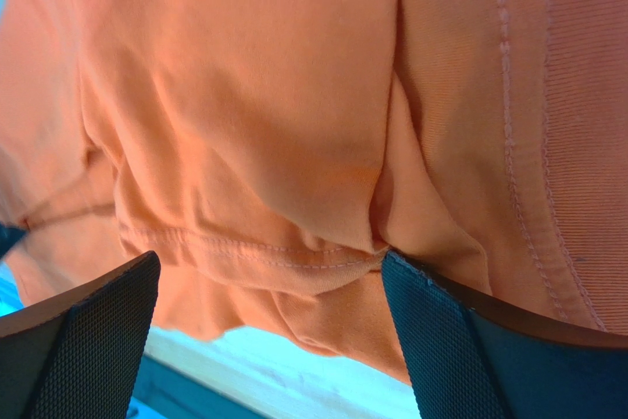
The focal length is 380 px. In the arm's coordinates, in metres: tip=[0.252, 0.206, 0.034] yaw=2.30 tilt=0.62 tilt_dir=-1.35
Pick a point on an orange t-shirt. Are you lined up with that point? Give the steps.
Orange t-shirt: at (257, 131)
Going straight down, the gripper lands at: (280, 244)
Offset right in the picture ~ -0.013 m
Offset up in the picture ~ 0.044 m
Picture right, in the arm's axes = (cos(yaw), sin(yaw)) = (cos(2.30), sin(2.30)) = (-0.666, 0.746)
Picture up, in the arm's axes = (-sin(yaw), cos(yaw)) = (-0.746, -0.666)
Move = offset right * picture right + offset up * picture up = -0.013 * (-0.666, 0.746) + 0.044 * (-0.746, -0.666) = (-0.024, -0.039) m
Goal = tip + move = (0.252, 0.206) + (-0.024, -0.039) = (0.228, 0.167) m
Length of the move = sqrt((-0.024)**2 + (-0.039)**2) = 0.046 m
Lined up (within 0.02 m)? 0.046 >= 0.02, so no
